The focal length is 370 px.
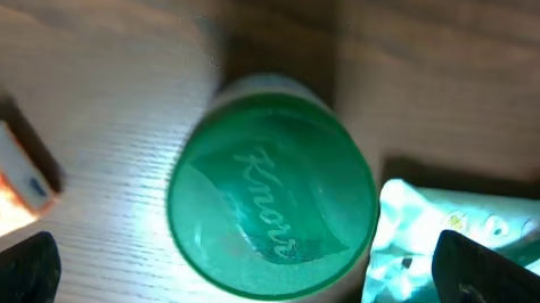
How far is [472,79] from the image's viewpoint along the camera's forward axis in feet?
0.620

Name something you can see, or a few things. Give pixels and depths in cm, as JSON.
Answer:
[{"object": "green plastic lid", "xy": [271, 199], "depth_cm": 11.4}]

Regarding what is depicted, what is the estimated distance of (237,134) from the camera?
109mm

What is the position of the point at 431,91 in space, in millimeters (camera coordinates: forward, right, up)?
(190, 81, 30)

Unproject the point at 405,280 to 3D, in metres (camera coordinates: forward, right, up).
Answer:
(0.201, 0.070, -0.067)

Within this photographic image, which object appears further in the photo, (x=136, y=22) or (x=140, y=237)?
(x=140, y=237)

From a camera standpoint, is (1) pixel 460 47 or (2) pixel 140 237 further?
(2) pixel 140 237

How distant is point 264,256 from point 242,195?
2.2cm

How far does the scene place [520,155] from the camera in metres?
0.202

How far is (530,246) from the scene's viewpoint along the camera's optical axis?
0.611ft

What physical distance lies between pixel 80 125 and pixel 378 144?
6.25 inches

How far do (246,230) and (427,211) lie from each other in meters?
0.108

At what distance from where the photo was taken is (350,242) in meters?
0.119

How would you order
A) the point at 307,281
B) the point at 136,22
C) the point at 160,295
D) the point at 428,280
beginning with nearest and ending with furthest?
the point at 307,281 < the point at 136,22 < the point at 428,280 < the point at 160,295

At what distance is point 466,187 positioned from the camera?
0.206m

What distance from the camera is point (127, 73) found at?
18.3 centimetres

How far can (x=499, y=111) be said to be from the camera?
19.4 cm

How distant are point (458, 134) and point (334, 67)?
2.91 inches
